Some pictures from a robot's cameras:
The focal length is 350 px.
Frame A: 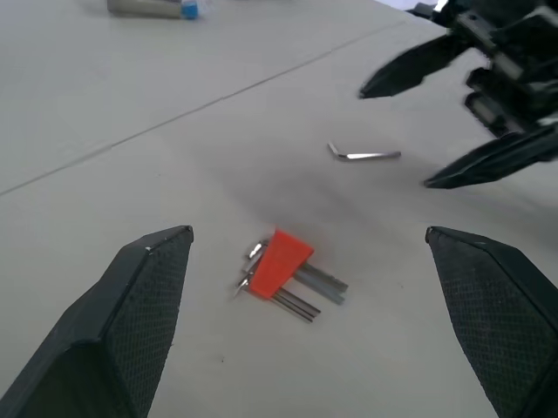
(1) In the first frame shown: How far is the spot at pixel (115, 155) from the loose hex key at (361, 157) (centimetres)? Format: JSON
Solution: {"answer_cm": 21.5}
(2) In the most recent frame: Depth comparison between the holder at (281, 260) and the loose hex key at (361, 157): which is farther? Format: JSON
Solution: {"answer": "loose hex key"}
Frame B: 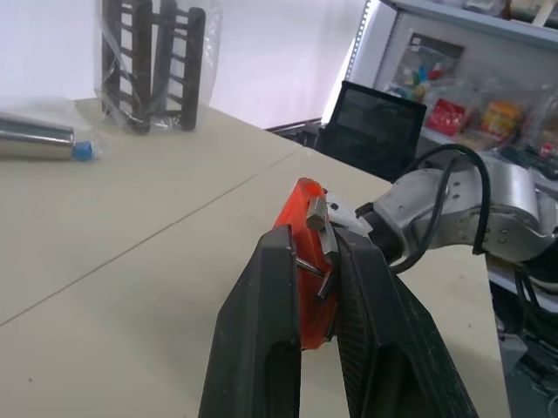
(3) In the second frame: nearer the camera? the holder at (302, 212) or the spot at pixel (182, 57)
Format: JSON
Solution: {"answer": "holder at (302, 212)"}
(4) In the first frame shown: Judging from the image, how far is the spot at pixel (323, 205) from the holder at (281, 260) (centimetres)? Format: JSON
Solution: {"answer_cm": 7.0}
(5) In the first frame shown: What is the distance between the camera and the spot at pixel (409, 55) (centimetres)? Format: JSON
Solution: {"answer_cm": 21.5}
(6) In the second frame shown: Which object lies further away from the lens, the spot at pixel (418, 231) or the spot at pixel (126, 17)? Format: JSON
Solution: {"answer": "spot at pixel (126, 17)"}
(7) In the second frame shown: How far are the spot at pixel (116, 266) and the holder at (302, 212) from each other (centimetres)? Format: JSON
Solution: {"answer_cm": 28.2}
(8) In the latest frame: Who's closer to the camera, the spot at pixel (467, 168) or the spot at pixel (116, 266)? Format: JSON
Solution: {"answer": "spot at pixel (467, 168)"}
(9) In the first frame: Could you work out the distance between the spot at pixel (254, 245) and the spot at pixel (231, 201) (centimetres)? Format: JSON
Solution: {"answer_cm": 4.3}
